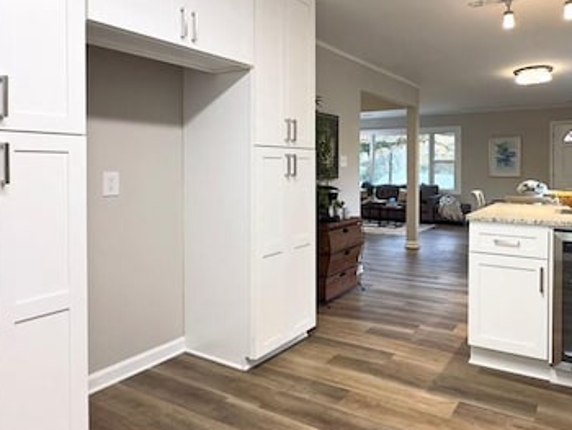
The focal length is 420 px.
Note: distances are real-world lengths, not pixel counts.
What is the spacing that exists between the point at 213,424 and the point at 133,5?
1.99 metres

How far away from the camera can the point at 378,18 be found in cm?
325

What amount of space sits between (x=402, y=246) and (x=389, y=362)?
397cm

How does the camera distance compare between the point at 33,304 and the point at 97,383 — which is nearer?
the point at 33,304

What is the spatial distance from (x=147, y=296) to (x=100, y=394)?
0.55 metres

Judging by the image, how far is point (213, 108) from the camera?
2769mm

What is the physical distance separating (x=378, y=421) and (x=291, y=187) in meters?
1.47

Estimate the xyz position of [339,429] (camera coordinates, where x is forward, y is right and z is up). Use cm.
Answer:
(214, 28, -101)

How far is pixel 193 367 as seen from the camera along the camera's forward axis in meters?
2.92

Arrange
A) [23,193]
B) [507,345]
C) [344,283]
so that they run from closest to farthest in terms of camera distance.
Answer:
[23,193]
[507,345]
[344,283]

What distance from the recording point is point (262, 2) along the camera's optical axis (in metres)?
2.56

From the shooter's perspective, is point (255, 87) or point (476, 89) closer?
point (255, 87)

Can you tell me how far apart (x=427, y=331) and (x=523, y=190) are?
1743 mm

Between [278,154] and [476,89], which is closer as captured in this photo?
[278,154]

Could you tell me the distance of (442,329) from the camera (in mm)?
3197

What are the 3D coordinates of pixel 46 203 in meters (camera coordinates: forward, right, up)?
(1.81, -0.86, 0.06)

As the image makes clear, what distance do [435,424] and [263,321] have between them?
1.17 m

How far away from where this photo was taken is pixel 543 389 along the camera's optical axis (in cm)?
227

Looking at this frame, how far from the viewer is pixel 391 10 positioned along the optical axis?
3.04 meters

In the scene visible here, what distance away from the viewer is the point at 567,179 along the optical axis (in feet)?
25.2

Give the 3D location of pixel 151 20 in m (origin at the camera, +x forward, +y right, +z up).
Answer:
(2.03, -0.60, 0.91)

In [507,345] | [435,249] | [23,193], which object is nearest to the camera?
[23,193]

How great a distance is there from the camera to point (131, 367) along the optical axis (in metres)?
2.87
